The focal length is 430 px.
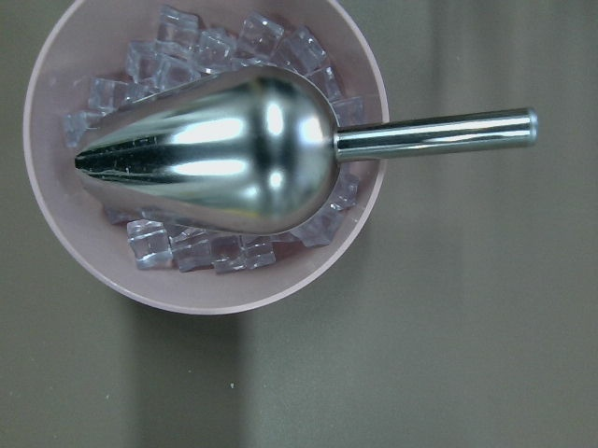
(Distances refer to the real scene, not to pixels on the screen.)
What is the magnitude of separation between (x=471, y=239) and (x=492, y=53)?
0.143 metres

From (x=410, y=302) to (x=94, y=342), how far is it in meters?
0.250

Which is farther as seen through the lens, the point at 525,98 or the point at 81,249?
the point at 525,98

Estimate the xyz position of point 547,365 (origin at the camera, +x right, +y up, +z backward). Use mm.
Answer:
(193, -112, -337)

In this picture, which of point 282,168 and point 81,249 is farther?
point 81,249

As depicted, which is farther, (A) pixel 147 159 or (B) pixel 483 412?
(B) pixel 483 412

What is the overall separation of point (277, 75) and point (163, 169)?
79mm

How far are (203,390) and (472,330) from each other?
216 mm

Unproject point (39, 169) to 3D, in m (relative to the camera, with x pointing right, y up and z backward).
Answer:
(-0.145, 0.030, -0.241)

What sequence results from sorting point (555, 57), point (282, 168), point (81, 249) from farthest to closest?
point (555, 57) → point (81, 249) → point (282, 168)

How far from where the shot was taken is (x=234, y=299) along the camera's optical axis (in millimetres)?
248

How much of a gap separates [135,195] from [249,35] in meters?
0.123

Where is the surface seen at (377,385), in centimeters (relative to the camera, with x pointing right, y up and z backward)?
(6.1, -12.8, -33.9)

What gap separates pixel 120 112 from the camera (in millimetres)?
254

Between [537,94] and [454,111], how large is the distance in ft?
0.211

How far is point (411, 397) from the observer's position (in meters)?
0.339

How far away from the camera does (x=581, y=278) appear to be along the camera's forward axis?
1.096ft

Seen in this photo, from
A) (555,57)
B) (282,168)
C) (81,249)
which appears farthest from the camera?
(555,57)

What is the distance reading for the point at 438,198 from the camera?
13.13 inches

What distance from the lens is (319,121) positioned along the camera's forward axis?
222 mm

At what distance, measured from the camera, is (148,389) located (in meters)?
0.341

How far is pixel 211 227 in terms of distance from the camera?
9.93 inches

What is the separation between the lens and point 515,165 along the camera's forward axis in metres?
0.332
